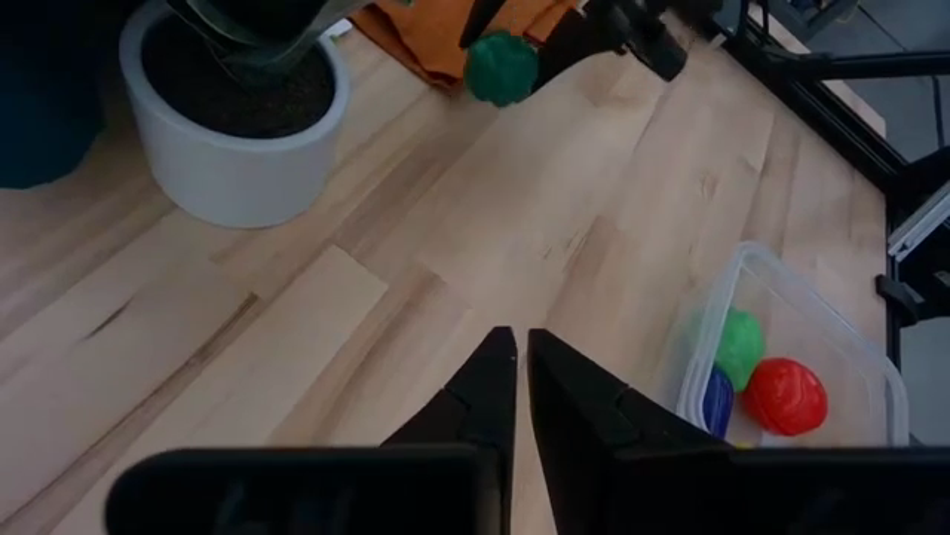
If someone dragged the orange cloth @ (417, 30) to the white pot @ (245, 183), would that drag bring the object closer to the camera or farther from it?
closer
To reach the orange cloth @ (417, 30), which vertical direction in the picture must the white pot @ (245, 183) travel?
up
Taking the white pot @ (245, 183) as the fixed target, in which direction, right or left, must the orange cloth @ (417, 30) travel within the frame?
left
